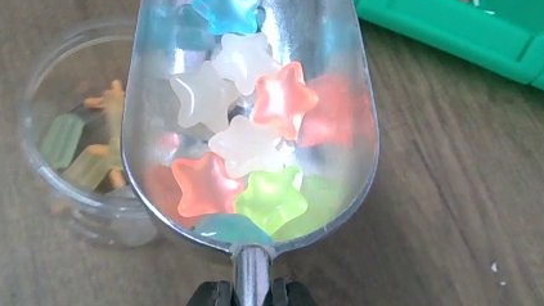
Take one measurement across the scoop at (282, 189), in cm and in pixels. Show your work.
True size: about 4.9 cm
Opposite edges: (133, 189), (368, 189)
Size in pixels = 368 - 133 = 235 px
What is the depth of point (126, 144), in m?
0.11
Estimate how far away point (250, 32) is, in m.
0.12
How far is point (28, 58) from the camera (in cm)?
25.5
